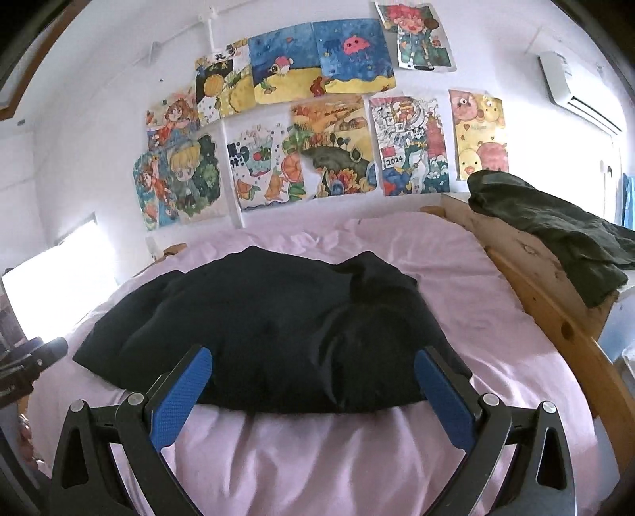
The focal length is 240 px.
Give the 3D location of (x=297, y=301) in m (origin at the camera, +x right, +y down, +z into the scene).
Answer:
(-0.017, 0.026, 0.258)

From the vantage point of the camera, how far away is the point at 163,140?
781 millimetres

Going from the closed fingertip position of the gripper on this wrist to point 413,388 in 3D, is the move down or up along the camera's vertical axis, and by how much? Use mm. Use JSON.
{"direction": "down", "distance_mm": 51}

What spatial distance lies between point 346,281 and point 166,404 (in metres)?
0.276

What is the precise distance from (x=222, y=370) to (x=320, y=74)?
2.973ft

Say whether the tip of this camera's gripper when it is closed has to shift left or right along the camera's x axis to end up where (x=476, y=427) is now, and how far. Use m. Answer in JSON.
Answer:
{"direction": "right", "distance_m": 0.051}

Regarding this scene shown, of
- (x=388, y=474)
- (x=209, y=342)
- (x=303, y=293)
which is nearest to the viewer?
(x=388, y=474)

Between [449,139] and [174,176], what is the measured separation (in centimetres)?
110.3

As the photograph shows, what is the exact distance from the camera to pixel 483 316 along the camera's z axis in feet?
0.952

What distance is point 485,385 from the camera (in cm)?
16.9

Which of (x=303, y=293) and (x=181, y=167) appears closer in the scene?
(x=303, y=293)

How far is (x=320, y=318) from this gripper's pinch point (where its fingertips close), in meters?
0.109

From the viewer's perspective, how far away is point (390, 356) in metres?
0.182

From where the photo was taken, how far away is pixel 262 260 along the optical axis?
345 millimetres

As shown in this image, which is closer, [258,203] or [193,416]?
[193,416]

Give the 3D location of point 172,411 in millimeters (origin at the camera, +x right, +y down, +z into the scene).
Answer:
(-52, 50, 69)

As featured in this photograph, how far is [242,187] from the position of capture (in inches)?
33.45

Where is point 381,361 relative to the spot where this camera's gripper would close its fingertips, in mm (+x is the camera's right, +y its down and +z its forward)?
(53, 32, 52)

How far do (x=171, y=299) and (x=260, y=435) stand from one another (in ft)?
0.678

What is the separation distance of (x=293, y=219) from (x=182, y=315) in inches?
27.73

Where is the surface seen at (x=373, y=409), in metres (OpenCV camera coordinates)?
(0.048, 0.106, 0.169)

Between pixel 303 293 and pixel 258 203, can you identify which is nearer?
pixel 303 293

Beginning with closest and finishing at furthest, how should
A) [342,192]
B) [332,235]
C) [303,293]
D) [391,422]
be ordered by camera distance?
1. [391,422]
2. [303,293]
3. [332,235]
4. [342,192]

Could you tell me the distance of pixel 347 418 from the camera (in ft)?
0.663

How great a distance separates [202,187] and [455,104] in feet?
3.409

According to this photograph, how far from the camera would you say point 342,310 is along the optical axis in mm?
251

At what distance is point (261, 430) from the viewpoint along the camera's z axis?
0.202m
